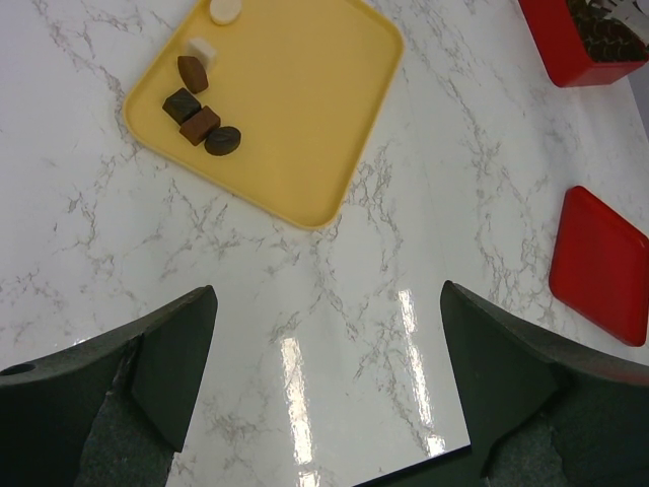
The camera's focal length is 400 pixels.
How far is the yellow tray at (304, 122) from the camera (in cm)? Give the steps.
Real size ≈ 22.4 cm
Edges: (175, 32), (369, 135)
Size in the image = √((369 − 175)² + (135 − 32)²) = 220 px
Distance = focal length × real size / size in the image = 400 × 22.4 / 220 = 40.7 cm
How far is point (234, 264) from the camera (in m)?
0.365
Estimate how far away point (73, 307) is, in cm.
30.8
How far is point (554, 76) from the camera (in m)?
0.624
